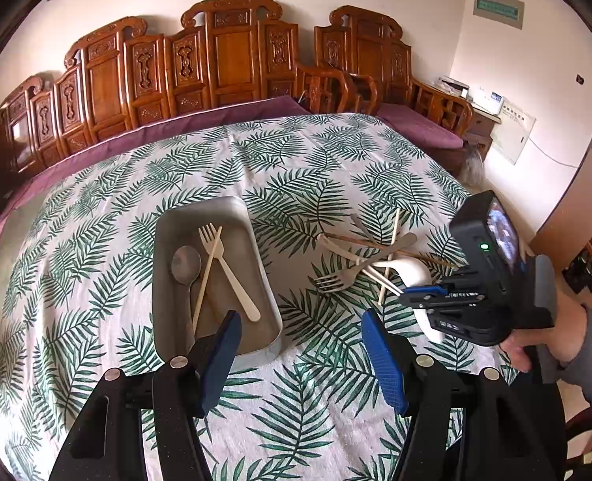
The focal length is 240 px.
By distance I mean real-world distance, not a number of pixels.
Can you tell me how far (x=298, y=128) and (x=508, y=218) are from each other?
0.567 m

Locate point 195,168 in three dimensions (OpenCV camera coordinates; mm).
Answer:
(-206, -149, 456)

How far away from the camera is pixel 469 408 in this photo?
2.05 inches

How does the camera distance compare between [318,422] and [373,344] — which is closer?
[373,344]

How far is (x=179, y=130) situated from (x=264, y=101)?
465 millimetres

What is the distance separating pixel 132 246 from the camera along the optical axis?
0.317 metres

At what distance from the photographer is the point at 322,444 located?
16.8cm

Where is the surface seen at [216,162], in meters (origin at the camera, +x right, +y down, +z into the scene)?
(-0.165, -0.163, 0.471)

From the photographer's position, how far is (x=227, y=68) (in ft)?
3.202

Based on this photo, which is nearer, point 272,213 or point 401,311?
point 401,311

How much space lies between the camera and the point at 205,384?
7.0 centimetres

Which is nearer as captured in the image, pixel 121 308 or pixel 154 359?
pixel 154 359

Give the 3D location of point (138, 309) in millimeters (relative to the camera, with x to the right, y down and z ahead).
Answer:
(-199, 83, 250)

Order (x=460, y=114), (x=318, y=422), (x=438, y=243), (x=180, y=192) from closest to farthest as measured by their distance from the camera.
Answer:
(x=318, y=422) → (x=438, y=243) → (x=180, y=192) → (x=460, y=114)

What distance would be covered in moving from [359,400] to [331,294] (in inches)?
5.07

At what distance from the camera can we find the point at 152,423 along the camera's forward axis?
6.40 inches

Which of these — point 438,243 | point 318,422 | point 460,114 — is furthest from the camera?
point 460,114

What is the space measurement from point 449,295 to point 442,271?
10.5cm

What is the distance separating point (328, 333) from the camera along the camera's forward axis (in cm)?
25.0

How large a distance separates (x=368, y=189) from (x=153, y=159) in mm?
494

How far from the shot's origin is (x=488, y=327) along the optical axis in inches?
5.27

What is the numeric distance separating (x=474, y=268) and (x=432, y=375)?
0.120 meters

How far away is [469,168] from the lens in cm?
138.0
